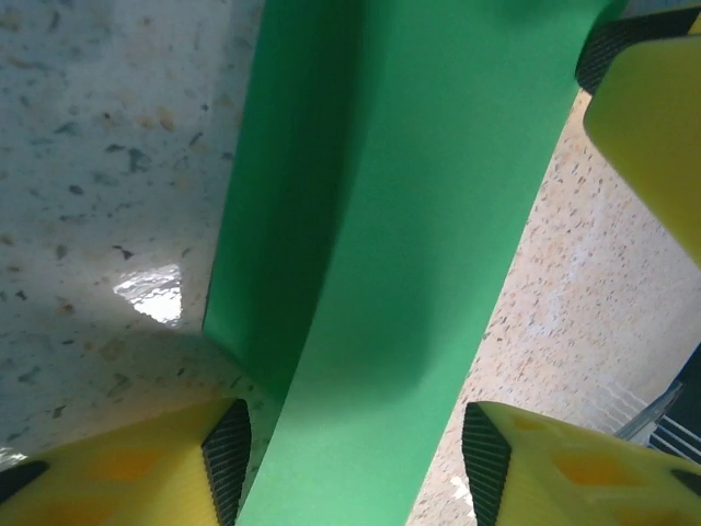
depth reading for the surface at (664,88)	63 millimetres
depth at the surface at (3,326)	63 millimetres
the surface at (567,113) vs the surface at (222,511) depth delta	41 millimetres
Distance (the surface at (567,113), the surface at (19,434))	145 millimetres
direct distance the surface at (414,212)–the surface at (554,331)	148 millimetres
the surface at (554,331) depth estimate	199 millimetres
